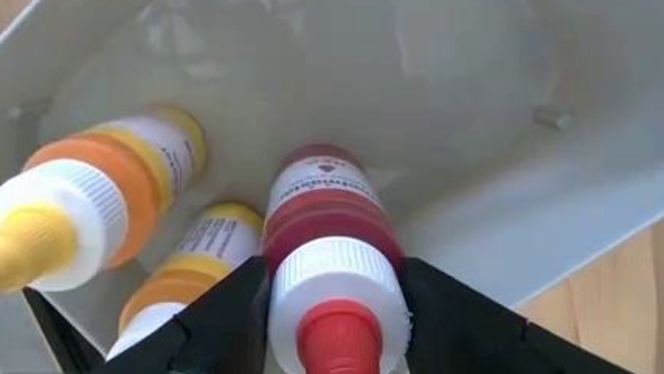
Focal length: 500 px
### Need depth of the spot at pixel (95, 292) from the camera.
17.5 cm

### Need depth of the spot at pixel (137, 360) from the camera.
6.0 cm

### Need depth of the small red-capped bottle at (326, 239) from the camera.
10.0 cm

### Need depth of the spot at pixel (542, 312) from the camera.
21.6 cm

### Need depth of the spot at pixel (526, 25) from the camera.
18.3 cm

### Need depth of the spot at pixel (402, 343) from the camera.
9.3 cm

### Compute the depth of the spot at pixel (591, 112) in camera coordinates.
17.9 cm

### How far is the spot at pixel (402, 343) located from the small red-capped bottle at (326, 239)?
2.4 cm

